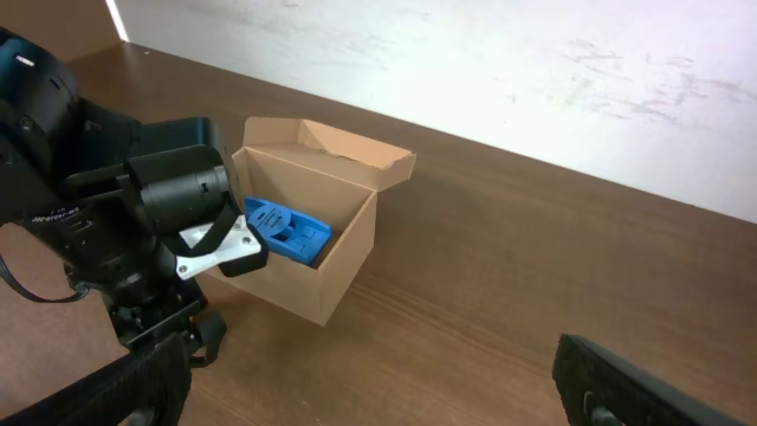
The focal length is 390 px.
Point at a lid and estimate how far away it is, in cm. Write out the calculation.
Location: (356, 159)
Endpoints: (246, 124), (410, 176)
Apparent span = √((410 - 246)² + (176 - 124)²) = 172 px
Real span ≈ 23.8 cm
Depth = focal length × real span / apparent span = 390 × 23.8 / 172 = 54.0 cm
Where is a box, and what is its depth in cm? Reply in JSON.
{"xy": [319, 169], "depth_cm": 48.3}
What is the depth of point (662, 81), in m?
0.549
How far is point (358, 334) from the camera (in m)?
0.425
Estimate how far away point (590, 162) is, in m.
0.665
